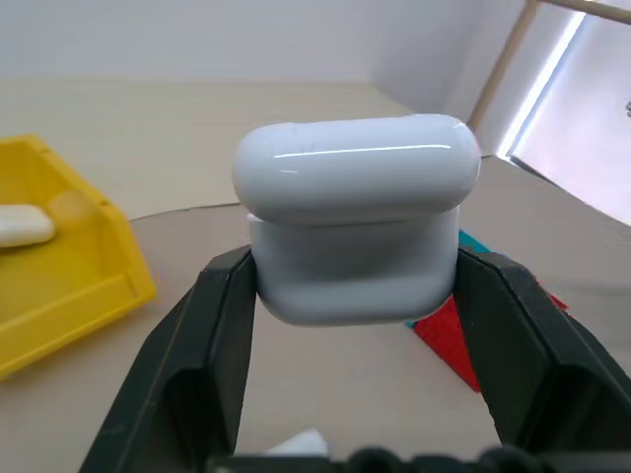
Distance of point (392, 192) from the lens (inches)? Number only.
2.9
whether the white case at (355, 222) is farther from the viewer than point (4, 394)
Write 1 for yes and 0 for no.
0
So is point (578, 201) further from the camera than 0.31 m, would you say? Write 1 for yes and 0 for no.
1
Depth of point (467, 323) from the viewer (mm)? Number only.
88
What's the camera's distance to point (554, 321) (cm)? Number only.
6.5
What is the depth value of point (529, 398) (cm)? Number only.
6.4
